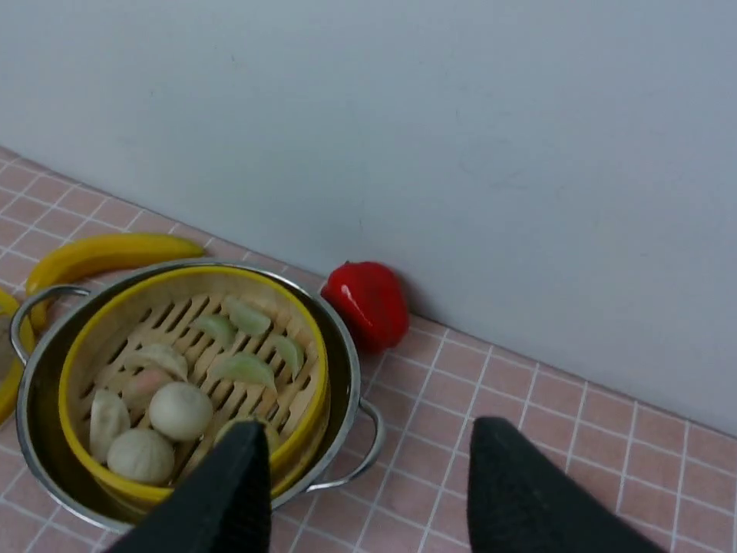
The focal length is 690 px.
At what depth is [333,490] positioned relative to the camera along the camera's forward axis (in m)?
0.596

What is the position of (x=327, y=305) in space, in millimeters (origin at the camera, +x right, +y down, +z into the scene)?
(-38, 27, 643)

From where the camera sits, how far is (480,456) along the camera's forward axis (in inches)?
4.26

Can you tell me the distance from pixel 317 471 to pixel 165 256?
1.096 ft

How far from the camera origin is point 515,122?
0.539 meters

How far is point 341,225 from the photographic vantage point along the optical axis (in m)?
0.698

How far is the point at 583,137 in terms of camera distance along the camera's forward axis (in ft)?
1.717

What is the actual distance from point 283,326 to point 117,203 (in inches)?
12.42

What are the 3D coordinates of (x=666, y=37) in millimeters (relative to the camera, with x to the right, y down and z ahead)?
(189, -152, 453)

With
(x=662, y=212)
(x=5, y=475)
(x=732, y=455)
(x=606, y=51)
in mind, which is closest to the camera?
(x=606, y=51)

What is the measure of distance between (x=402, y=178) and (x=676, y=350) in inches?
11.28

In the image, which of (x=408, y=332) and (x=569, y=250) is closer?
(x=569, y=250)

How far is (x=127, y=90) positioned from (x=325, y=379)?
0.363 meters

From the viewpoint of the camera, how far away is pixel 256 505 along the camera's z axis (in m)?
0.100

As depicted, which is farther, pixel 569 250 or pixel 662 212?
pixel 569 250

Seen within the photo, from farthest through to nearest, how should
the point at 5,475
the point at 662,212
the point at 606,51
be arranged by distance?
the point at 5,475, the point at 662,212, the point at 606,51

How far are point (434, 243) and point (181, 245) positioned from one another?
28.2 centimetres

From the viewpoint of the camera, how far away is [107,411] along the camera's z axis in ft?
1.783

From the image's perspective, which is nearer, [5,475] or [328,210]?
[5,475]

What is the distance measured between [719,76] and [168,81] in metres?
0.466

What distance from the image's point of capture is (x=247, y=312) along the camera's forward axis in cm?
63.7

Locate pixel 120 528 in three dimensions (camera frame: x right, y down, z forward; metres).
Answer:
(-0.177, 0.180, 0.492)

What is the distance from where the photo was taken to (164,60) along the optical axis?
646 millimetres
